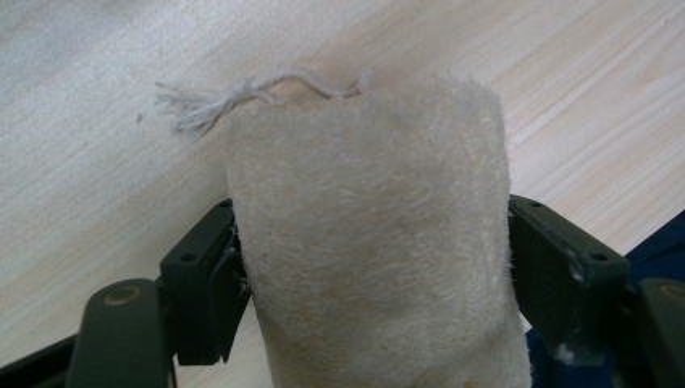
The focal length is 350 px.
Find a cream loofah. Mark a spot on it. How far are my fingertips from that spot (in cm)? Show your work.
Where the fingertips would meet: pixel (372, 217), depth: about 11.4 cm
Cream loofah: pixel (369, 177), depth: about 6.5 cm
Ahead = object depth - fingertip depth = 6.5 - 11.4 = -4.9 cm
Right of the fingertips: about -0.5 cm
Down from the fingertips: about -1.1 cm
Straight-line distance = sqrt(ahead^2 + right^2 + down^2) = sqrt((-4.9)^2 + (-0.5)^2 + (-1.1)^2) = 5.0 cm
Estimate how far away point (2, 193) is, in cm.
9.2
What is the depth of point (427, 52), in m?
0.11
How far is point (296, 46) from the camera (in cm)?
9.9
